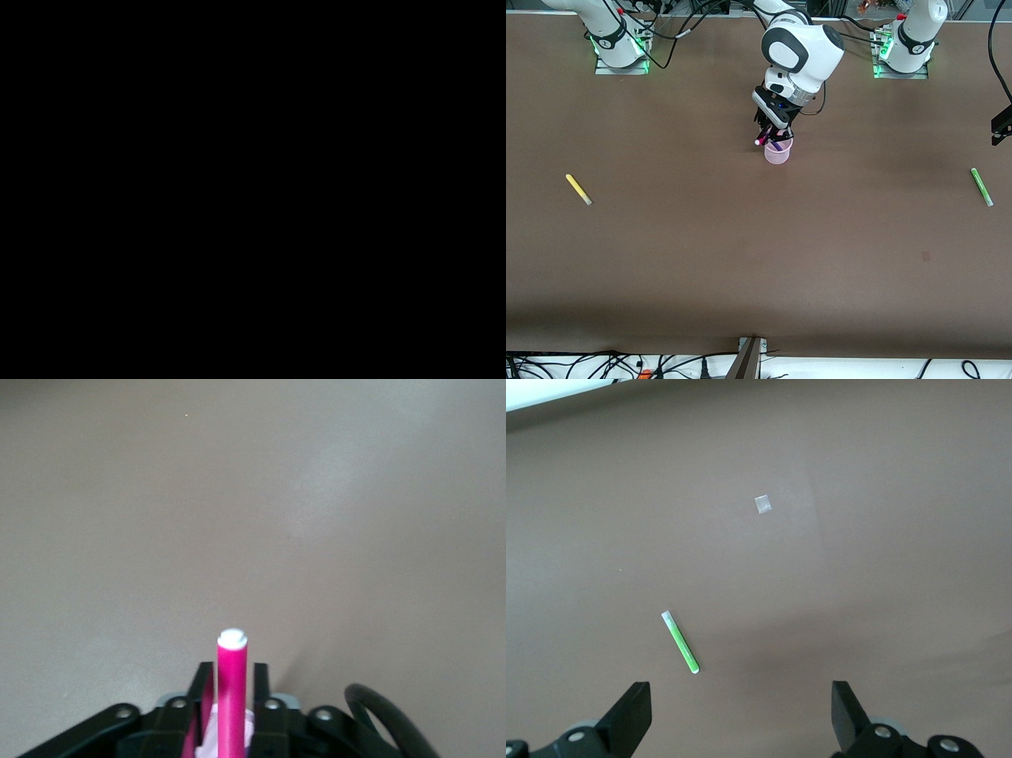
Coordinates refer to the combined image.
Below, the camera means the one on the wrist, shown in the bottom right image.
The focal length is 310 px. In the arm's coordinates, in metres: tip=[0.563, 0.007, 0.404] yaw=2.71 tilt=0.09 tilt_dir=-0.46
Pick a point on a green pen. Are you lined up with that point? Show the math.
Green pen: pixel (679, 644)
Going straight down, the gripper lands at: (775, 586)
Error right in the image ≈ -0.183 m
Error up in the image ≈ -0.107 m
Image right, in the arm's axes = (cos(yaw), sin(yaw)) = (cos(2.71), sin(2.71)) = (-0.908, 0.418)
Image up, in the arm's axes = (-sin(yaw), cos(yaw)) = (-0.418, -0.908)
Move = error right × image right + error up × image up = -0.183 × (-0.908, 0.418) + (-0.107) × (-0.418, -0.908) = (0.211, 0.021) m
Target = tip + move = (0.563, 0.007) + (0.211, 0.021) = (0.774, 0.028) m
Distance to move = √(0.211² + 0.021²) = 0.212 m
Lined up (within 0.02 m)? 0.212 ≥ 0.02, so no
